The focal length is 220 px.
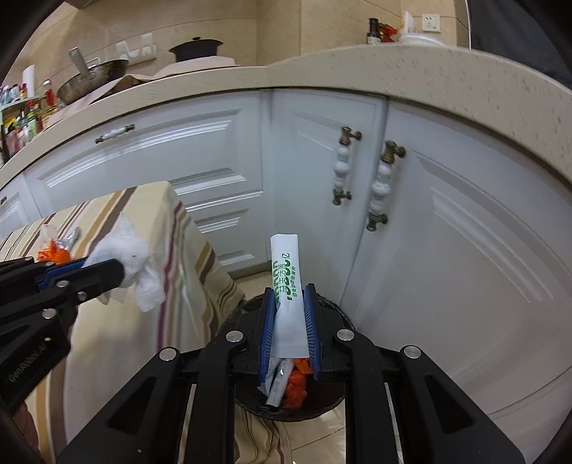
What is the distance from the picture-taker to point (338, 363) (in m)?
0.07

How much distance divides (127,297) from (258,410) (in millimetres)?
276

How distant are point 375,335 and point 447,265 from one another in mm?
211

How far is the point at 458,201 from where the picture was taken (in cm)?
16.2

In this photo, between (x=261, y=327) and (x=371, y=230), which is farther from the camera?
(x=371, y=230)

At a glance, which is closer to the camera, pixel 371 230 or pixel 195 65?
pixel 371 230

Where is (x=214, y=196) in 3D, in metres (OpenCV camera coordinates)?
(-0.221, -0.128, 0.620)

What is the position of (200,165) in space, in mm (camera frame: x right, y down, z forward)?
(-242, -203, 543)

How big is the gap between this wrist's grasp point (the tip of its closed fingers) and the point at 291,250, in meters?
0.04

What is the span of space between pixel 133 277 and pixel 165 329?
0.12 metres

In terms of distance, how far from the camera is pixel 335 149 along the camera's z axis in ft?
1.06

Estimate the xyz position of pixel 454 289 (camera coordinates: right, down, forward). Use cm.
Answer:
(17.9, 5.4, 18.3)

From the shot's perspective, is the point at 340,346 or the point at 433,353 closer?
the point at 340,346

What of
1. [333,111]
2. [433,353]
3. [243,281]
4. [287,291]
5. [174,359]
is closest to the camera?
[174,359]

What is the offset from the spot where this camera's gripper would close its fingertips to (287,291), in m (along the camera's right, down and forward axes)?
(-0.002, -0.005, 0.003)

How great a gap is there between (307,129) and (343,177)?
170 millimetres

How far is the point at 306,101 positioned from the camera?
36.2cm

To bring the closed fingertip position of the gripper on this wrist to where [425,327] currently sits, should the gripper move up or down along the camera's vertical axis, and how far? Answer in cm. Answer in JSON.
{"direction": "down", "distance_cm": 7.9}

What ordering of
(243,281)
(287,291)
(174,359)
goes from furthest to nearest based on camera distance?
(243,281), (287,291), (174,359)

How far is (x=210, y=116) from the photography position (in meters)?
0.47

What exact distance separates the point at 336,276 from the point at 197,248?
0.30 m

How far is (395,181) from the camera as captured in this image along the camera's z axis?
234mm

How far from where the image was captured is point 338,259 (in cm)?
41.0

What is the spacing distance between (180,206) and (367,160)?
1.143 feet

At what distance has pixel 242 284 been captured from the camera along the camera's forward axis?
888 mm

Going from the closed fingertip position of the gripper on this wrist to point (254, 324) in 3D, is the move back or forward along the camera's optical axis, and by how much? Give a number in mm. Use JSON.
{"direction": "back", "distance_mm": 38}

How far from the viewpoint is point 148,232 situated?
0.25 m
